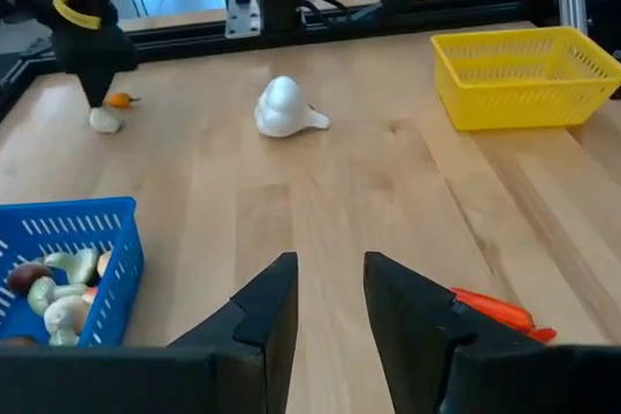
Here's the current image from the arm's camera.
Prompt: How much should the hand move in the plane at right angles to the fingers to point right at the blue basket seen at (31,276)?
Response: 20.2 centimetres left, then 8.0 centimetres down

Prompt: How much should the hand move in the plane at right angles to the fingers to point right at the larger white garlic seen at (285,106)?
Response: 2.4 centimetres left, then 2.7 centimetres up

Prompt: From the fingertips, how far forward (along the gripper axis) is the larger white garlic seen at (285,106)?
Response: Around 27.5 centimetres

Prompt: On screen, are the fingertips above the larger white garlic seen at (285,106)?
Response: No

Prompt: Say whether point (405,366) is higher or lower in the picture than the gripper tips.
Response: Lower

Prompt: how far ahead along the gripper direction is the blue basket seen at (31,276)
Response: Around 13.6 centimetres

